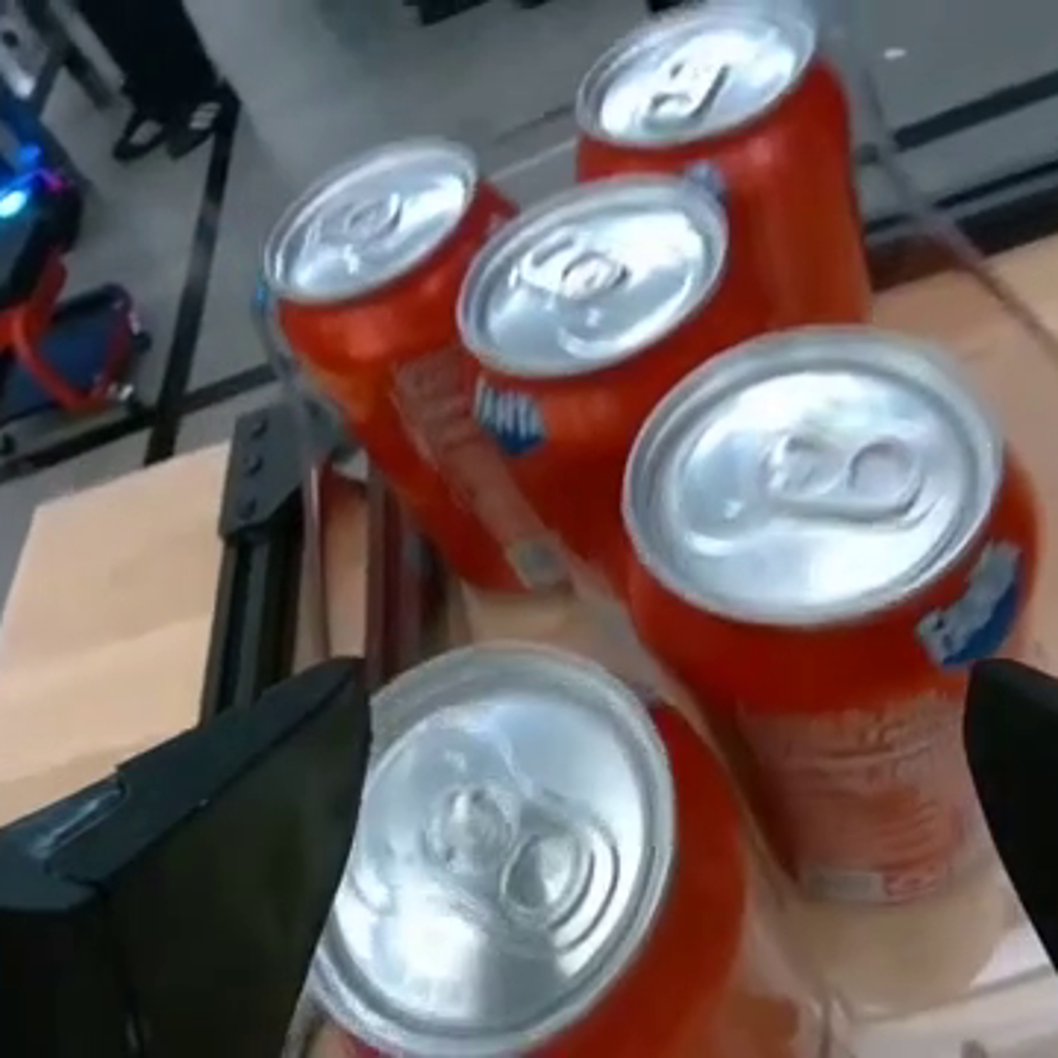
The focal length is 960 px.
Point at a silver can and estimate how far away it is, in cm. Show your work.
Position in the image: (692, 77)
Edge pixels: (577, 105), (816, 45)
Apparent size = sqrt((816 - 577)**2 + (105 - 45)**2) = 246 px
Real size ~ 5.6 cm
Depth = focal length * real size / apparent size = 960 * 5.6 / 246 = 21.9 cm
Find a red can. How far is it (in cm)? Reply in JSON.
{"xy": [383, 230], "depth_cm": 21.7}
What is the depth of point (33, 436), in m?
2.029
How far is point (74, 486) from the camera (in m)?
1.864
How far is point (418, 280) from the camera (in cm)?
20.9
